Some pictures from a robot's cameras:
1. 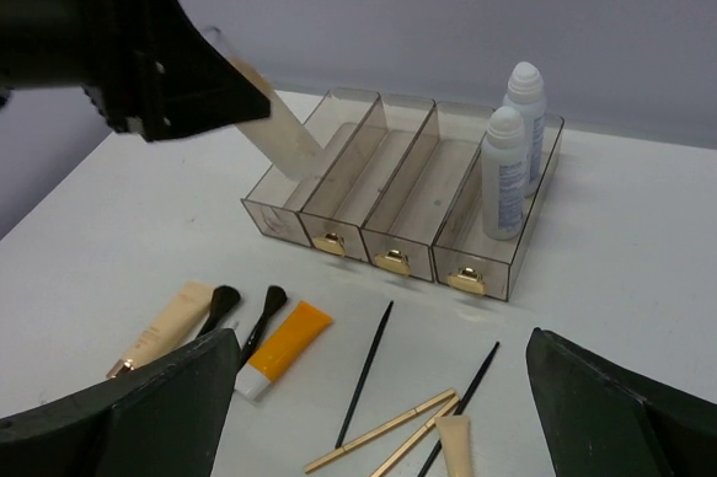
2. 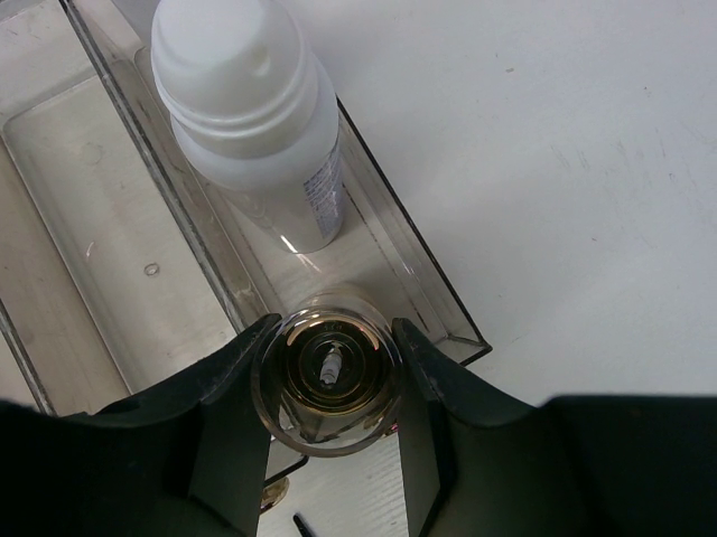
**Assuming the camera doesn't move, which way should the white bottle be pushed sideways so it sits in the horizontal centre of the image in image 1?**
Left.

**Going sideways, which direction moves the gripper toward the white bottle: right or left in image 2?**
Left.

